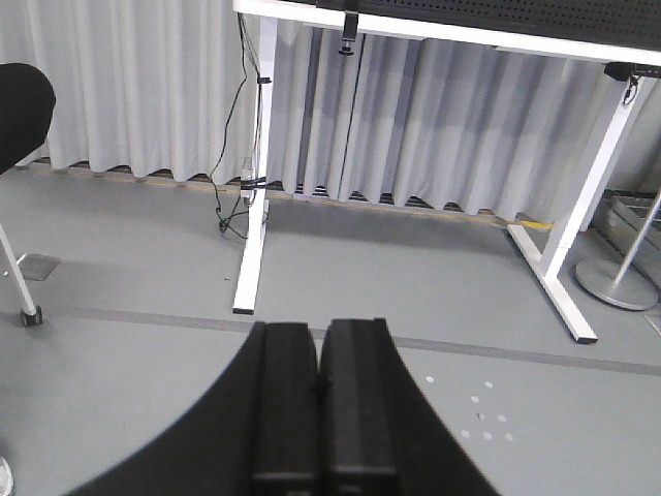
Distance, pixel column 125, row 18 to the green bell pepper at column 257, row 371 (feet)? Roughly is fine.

No green bell pepper in view, so I can't say.

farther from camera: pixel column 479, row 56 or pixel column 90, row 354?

pixel column 479, row 56

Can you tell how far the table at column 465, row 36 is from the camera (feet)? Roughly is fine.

4 feet

